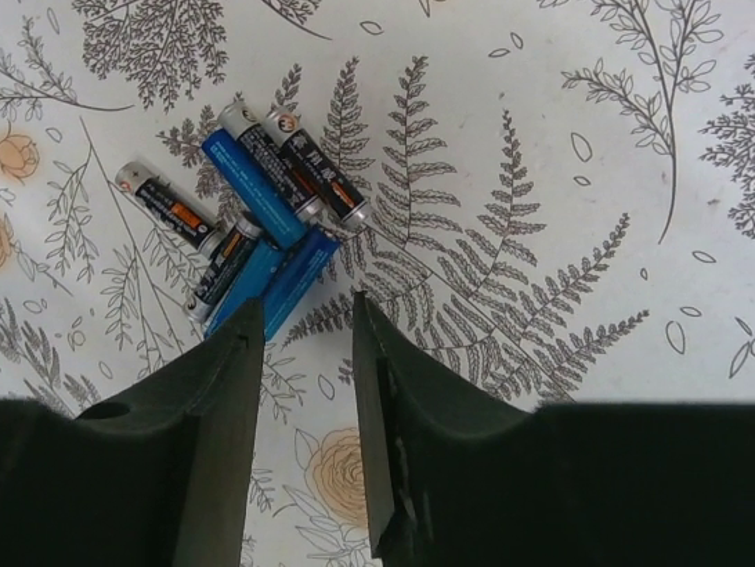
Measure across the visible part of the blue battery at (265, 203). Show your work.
Physical size: about 4.2 cm
Opposite edges: (212, 135), (295, 242)
Apparent size = sqrt((295 - 212)^2 + (242 - 135)^2) = 135 px
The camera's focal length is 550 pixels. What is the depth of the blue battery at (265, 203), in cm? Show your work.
Distance from the camera = focal length * physical size / apparent size = 550 * 4.2 / 135 = 17.1 cm
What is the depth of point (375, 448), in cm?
9.1
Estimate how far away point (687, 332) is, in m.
0.149
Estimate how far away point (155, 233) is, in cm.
19.2
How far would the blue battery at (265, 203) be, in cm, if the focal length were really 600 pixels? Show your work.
Distance from the camera = focal length * physical size / apparent size = 600 * 4.2 / 135 = 18.7 cm
